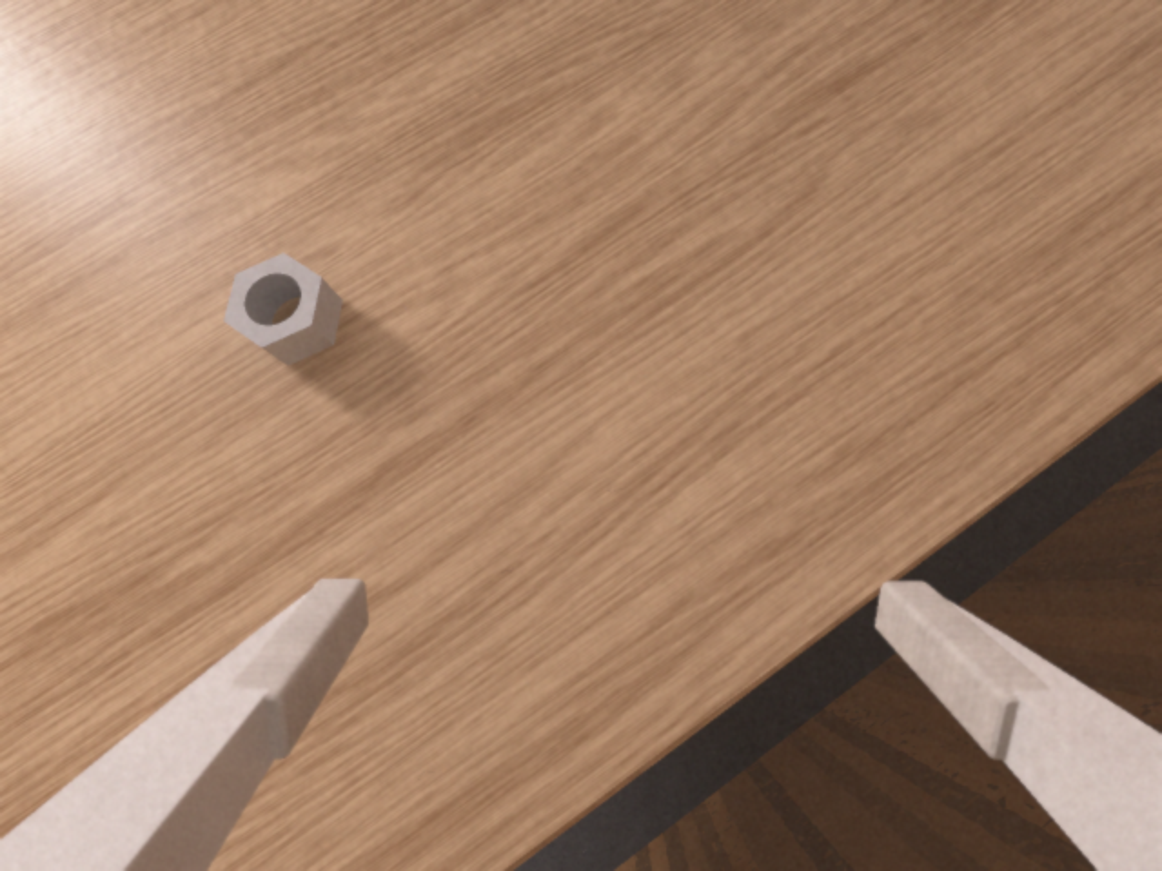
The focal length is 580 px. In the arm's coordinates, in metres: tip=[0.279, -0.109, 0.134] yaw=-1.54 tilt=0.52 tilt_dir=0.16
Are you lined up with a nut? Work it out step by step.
Nut: pixel (269, 294)
Spot straight below the gripper: (620, 599)
Offset right in the image ≈ -0.130 m
Offset up in the image ≈ 0.108 m
Image right, in the arm's axes = (cos(yaw), sin(yaw)) = (cos(-1.54), sin(-1.54)) = (0.031, -1.000)
Image up, in the arm's axes = (-sin(yaw), cos(yaw)) = (1.000, 0.031)
Move = offset right * image right + offset up * image up = -0.130 * (0.031, -1.000) + 0.108 * (1.000, 0.031) = (0.104, 0.133) m
Target = tip + move = (0.279, -0.109) + (0.104, 0.133) = (0.383, 0.024) m
Distance to move = sqrt(0.104^2 + 0.133^2) = 0.169 m
Lined up (within 0.02 m)? 0.169 >= 0.02, so no
